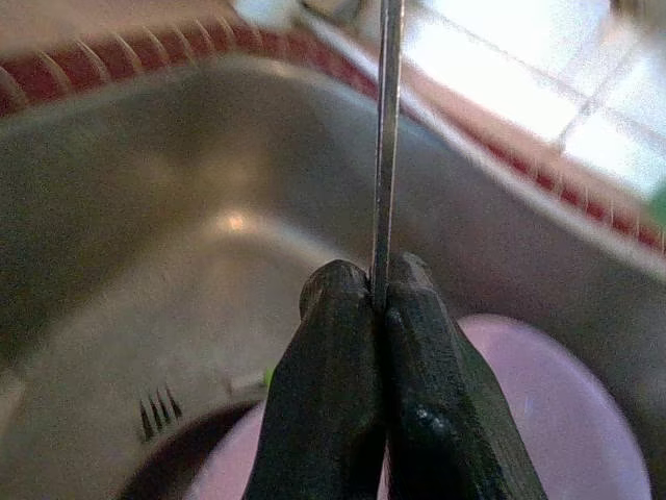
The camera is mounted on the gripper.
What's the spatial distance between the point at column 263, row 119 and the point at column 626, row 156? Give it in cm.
About 28 cm
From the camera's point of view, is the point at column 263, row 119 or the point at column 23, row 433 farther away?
The point at column 263, row 119
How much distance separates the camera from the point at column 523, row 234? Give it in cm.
About 28 cm
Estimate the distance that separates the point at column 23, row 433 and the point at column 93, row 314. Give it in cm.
About 6 cm
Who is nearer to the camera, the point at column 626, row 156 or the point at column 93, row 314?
The point at column 93, row 314
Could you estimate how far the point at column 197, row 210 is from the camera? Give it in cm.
About 29 cm
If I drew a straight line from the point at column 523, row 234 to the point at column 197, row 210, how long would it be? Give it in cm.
About 22 cm
